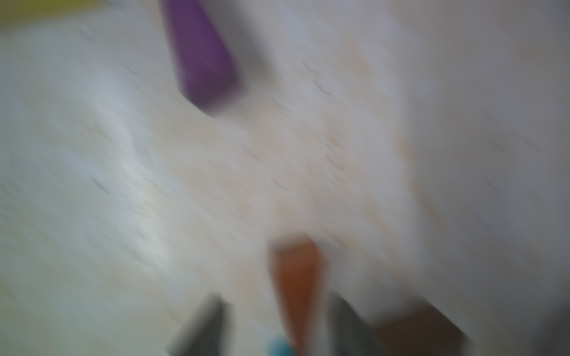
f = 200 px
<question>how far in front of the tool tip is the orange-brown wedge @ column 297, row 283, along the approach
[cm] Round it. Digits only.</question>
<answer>1</answer>
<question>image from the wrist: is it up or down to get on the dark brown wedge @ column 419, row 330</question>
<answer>down</answer>
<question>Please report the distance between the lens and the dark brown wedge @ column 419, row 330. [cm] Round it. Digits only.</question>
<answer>13</answer>
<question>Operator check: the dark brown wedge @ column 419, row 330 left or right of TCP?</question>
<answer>right</answer>
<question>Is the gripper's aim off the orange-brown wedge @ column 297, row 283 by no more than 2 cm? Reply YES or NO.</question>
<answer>YES.</answer>
